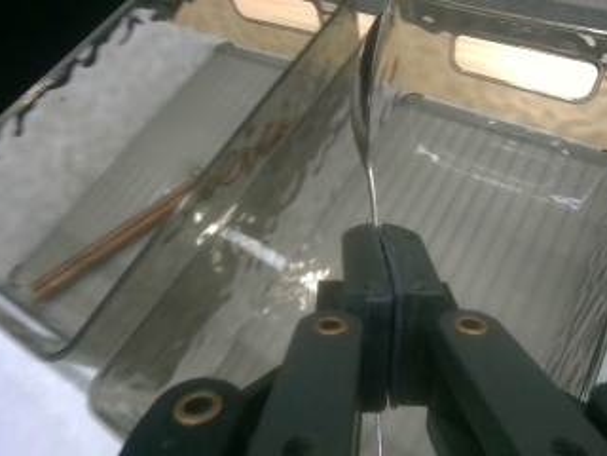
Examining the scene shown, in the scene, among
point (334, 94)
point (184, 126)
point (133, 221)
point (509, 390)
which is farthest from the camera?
point (184, 126)

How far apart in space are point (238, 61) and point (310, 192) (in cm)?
17.8

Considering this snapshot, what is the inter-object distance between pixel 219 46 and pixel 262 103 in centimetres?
19.3

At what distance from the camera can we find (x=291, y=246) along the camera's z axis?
0.830 feet

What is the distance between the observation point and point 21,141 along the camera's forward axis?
0.904 feet

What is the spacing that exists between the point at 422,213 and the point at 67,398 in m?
0.233

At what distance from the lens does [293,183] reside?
230 millimetres

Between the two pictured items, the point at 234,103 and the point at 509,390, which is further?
the point at 234,103

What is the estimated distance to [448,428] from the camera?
6.5cm

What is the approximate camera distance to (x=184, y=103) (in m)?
0.351

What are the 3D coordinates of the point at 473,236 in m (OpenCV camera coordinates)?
(0.100, 0.005, 0.234)

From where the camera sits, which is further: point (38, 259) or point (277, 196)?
point (38, 259)

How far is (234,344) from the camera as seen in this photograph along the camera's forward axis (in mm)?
237

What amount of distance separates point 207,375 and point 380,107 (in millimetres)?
205

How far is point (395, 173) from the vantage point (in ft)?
0.875

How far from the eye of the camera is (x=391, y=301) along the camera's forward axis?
7.6 centimetres

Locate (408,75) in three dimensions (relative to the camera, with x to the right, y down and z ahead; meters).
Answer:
(0.073, -0.105, 0.279)
